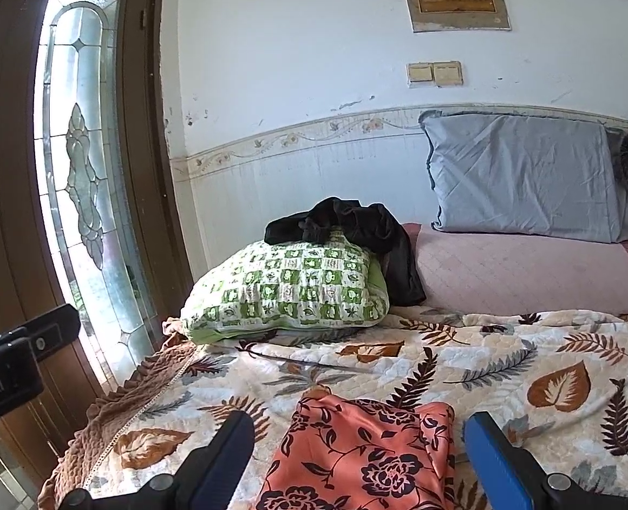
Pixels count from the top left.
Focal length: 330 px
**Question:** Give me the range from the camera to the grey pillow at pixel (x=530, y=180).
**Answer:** around 0.766 m

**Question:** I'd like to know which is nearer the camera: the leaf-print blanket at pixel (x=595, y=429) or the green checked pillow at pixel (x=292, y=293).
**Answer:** the leaf-print blanket

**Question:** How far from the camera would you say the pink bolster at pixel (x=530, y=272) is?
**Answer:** around 0.696 m

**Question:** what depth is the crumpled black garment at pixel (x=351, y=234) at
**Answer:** around 0.878 m

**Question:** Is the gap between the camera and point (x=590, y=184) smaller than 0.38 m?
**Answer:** no

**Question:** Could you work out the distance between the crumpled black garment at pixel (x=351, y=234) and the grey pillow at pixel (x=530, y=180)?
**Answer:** around 0.525 m

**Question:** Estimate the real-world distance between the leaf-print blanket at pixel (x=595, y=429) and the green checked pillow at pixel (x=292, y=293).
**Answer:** around 0.664 m

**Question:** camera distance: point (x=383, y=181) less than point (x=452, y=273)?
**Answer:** no

